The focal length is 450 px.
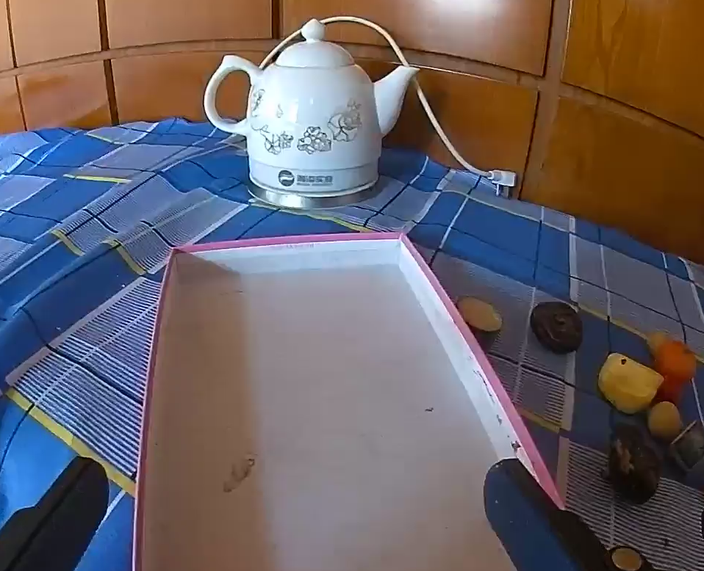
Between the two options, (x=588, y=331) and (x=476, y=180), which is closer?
(x=588, y=331)

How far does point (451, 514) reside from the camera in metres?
0.200

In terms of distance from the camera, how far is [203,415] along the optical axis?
0.777 ft

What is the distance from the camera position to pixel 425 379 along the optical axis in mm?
275

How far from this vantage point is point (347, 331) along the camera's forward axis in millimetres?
307

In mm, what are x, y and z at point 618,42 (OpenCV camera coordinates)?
(335, -303, 426)

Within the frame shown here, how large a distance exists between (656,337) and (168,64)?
80.0 cm

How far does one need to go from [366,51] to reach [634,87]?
35.9 centimetres

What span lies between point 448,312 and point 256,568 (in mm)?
196

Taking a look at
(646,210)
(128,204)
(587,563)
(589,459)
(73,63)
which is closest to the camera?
(587,563)

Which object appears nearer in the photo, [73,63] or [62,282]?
[62,282]

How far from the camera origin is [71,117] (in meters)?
0.816

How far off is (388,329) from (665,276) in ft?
1.241

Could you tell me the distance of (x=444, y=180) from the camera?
1.887 feet

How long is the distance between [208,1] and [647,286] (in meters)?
0.722

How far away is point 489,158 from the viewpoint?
22.79 inches

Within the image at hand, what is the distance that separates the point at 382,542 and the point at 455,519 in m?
0.039

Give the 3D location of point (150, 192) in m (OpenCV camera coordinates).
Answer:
(-0.224, -0.109, 0.468)

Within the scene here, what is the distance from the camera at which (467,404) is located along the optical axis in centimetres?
26.0

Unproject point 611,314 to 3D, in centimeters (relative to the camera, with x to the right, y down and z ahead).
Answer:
(24.3, 2.1, 37.1)

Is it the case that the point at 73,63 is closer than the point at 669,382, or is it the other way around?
the point at 669,382

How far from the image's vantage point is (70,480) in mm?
77

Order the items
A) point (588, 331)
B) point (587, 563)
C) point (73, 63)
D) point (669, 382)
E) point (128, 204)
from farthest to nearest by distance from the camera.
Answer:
point (73, 63) → point (128, 204) → point (588, 331) → point (669, 382) → point (587, 563)
